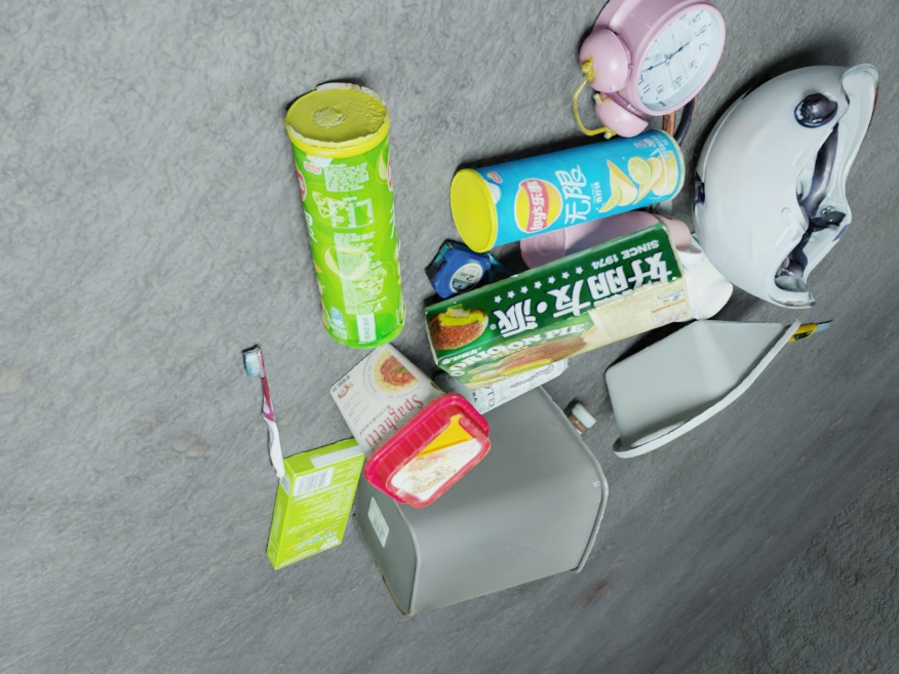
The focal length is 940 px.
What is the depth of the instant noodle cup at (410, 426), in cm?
90.2
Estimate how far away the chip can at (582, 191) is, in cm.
84.1
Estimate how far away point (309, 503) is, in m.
0.985
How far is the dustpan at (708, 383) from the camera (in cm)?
120.6
